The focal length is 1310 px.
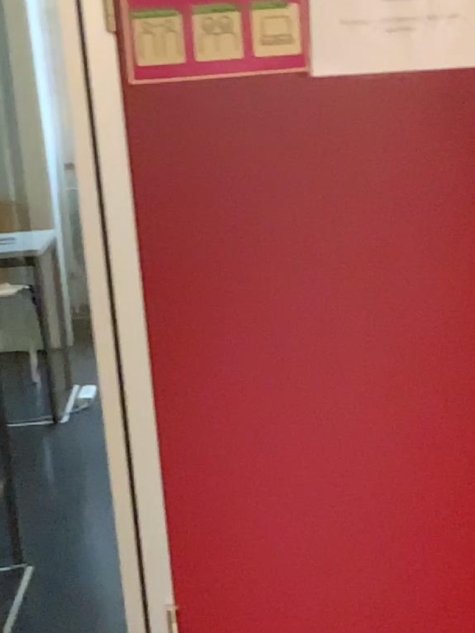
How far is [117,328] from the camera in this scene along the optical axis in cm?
224

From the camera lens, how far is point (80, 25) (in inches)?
84.2

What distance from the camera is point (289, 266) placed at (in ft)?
7.35

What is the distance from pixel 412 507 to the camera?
2.34 metres

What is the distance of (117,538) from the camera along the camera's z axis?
2.31 m

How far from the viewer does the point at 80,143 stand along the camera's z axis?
2188 mm

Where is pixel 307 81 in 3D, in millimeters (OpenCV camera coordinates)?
(117, -387, 2174)

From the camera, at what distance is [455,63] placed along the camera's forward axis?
218cm

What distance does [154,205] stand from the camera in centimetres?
221

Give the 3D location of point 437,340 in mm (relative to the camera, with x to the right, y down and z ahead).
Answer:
(349, 43, 2277)

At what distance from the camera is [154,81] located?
2.17 m
